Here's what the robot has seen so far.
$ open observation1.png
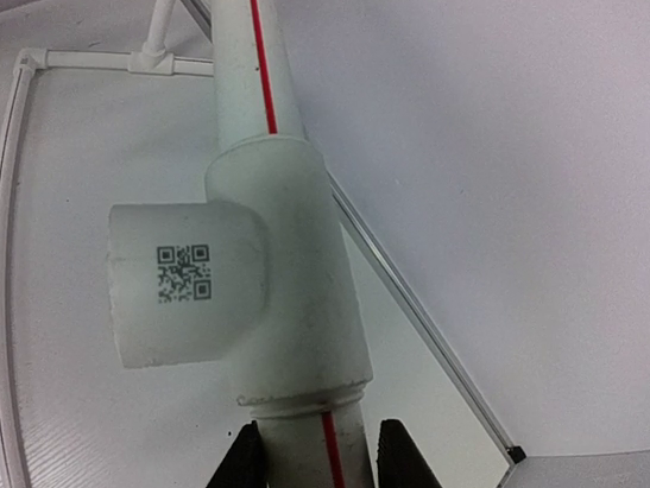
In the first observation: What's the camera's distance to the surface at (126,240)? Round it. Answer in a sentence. It's 8 cm away.
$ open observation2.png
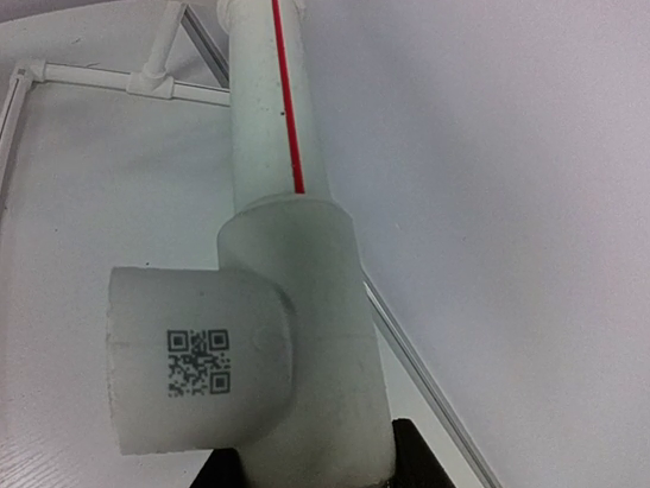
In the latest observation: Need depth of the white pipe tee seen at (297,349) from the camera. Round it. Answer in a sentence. The camera is 7 cm from the white pipe tee seen at (297,349).
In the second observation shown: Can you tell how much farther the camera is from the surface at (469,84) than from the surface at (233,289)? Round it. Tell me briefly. About 33 cm.
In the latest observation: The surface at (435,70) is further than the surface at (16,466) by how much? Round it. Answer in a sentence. Depth difference is 14 cm.
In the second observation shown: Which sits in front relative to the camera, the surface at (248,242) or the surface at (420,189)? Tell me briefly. The surface at (248,242), it seems.
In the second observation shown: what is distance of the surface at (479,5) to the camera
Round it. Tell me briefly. Maybe 36 cm.
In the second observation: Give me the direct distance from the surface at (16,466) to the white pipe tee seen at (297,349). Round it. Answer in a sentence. It's about 42 cm.
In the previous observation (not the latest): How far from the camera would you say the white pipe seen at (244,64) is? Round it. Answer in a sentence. That's 11 cm.
